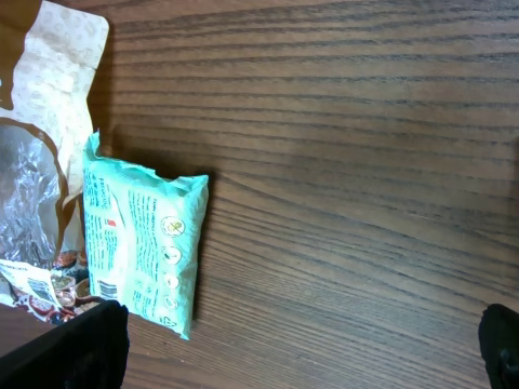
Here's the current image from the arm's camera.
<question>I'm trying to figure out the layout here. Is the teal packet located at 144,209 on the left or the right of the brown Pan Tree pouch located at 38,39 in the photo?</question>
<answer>right</answer>
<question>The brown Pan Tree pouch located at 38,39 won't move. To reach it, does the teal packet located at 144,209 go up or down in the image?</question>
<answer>up</answer>
